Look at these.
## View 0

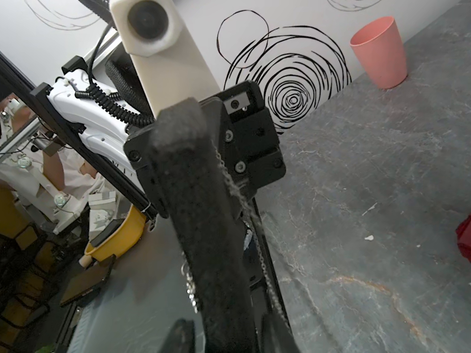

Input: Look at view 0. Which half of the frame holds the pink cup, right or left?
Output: right
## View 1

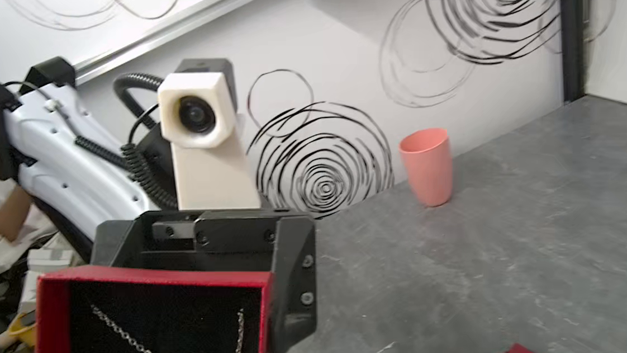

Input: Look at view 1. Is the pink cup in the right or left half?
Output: right
